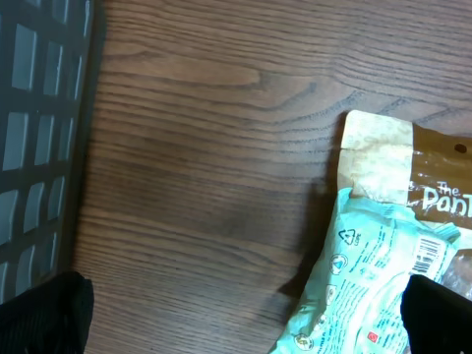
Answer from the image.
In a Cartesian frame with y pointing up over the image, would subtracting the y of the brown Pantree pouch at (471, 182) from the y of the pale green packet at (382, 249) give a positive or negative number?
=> negative
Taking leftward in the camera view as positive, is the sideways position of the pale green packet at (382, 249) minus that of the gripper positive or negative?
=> negative
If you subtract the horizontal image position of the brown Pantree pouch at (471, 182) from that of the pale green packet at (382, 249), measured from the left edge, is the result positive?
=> no
